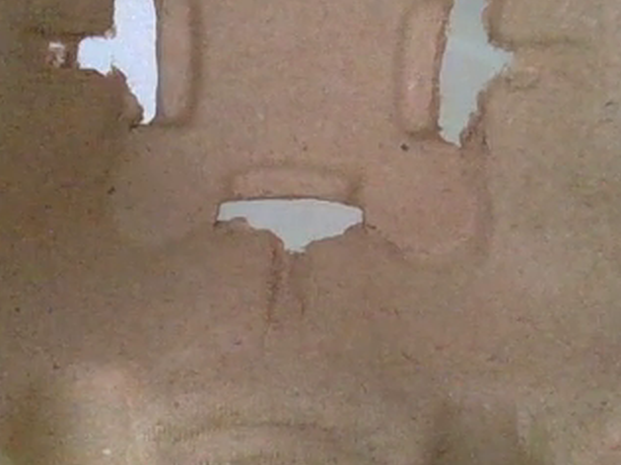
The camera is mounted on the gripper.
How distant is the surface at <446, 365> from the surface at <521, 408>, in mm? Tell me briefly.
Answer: Straight line: 10 millimeters.
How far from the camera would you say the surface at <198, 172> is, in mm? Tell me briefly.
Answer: It's roughly 115 millimeters from the lens.
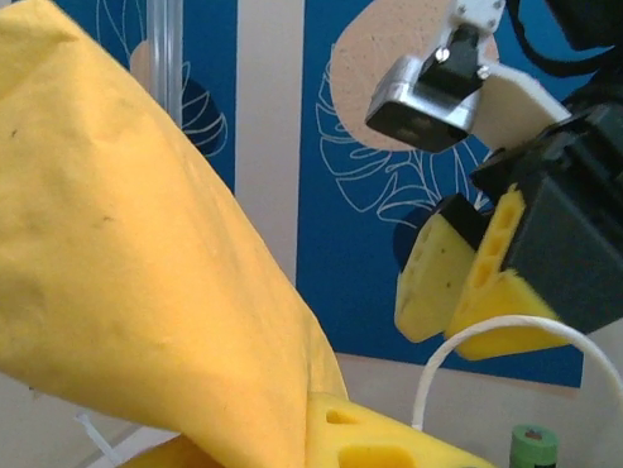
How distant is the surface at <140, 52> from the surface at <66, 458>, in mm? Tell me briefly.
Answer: Straight line: 616 millimeters.
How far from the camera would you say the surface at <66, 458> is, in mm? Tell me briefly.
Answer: It's roughly 677 millimeters from the lens.
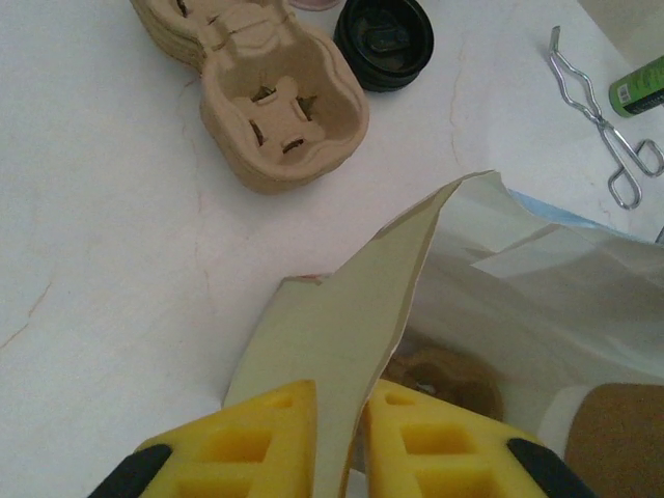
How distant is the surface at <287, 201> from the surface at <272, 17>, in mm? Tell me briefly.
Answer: Straight line: 141 millimeters.
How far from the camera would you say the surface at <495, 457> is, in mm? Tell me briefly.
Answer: It's roughly 59 millimeters from the lens.
